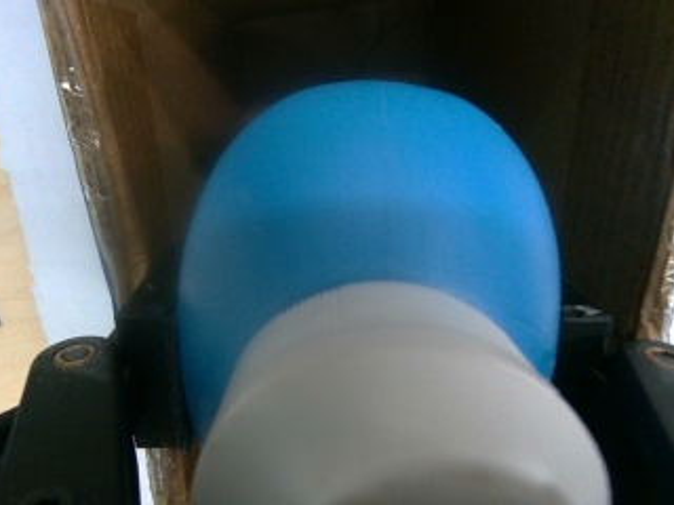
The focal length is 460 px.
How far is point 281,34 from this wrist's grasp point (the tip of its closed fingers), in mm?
149

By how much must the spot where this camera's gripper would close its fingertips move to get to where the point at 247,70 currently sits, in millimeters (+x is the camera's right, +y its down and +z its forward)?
(-43, -94, 103)

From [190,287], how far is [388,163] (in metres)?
0.04

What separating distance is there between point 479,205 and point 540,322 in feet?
0.08

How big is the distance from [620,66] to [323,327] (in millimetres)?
78

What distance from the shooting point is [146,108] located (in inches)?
3.48

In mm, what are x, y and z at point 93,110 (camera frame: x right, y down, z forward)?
(-38, -22, 68)

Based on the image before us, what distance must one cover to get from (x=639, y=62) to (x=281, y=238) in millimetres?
72

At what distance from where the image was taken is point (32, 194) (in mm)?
236

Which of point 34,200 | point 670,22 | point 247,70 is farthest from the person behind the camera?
point 34,200

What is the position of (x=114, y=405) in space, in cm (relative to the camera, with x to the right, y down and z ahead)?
(-3.5, 2.4, 6.8)

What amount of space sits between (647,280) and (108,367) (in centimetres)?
9.5

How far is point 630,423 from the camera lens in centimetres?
7.8

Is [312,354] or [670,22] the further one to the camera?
[670,22]

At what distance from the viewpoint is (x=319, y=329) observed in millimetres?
62

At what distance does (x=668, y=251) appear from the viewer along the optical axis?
0.08m

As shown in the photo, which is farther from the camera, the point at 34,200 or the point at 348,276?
the point at 34,200

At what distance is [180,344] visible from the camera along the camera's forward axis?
86 millimetres

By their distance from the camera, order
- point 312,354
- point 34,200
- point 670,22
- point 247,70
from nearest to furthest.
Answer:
point 312,354
point 670,22
point 247,70
point 34,200

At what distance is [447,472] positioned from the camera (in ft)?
0.16

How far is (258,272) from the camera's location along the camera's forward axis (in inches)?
3.05

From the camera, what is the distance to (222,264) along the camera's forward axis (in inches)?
3.16

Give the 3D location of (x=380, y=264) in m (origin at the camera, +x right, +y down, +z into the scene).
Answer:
(0.007, 0.002, 0.075)

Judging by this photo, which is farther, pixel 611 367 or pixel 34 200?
pixel 34 200

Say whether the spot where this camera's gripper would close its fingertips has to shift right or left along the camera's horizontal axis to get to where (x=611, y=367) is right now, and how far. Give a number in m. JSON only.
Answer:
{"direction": "right", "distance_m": 0.050}

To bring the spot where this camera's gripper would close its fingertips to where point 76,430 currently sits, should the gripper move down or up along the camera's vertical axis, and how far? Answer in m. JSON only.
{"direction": "down", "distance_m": 0.019}

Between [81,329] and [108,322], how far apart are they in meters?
0.02
